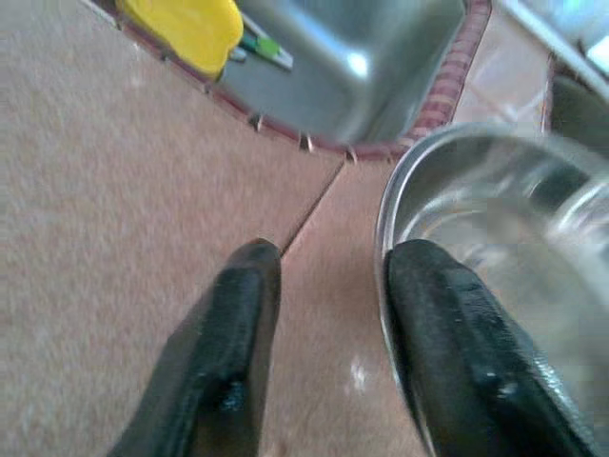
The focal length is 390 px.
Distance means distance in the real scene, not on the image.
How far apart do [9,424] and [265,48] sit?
40.2 centimetres

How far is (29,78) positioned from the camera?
0.114 m

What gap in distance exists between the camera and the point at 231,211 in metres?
0.122

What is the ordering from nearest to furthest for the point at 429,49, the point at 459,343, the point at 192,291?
the point at 459,343 < the point at 192,291 < the point at 429,49

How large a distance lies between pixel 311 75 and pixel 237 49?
84 mm

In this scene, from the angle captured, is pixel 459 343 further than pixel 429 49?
No

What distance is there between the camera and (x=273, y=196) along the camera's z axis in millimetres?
132

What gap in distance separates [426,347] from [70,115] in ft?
0.381

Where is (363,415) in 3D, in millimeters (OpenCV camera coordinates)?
(17, 55, 108)

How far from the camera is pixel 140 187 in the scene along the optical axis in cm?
11.3

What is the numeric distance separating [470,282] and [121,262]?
8.5 centimetres

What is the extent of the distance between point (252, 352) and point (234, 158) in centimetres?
8.4

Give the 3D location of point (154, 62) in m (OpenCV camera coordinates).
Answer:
(-0.054, -0.058, 0.137)

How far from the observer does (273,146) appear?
0.143m

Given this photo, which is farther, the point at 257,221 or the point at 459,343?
the point at 257,221

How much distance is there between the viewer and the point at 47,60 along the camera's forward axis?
0.391 ft

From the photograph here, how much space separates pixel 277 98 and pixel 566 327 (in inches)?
12.61

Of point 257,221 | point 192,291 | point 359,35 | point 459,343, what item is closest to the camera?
point 459,343

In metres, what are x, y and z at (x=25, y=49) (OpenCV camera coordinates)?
(-0.086, -0.053, 0.118)

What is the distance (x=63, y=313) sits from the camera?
0.090 meters

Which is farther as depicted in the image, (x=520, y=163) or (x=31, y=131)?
(x=520, y=163)

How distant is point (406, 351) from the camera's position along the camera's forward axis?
0.245 ft

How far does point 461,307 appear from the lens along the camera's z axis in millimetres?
66
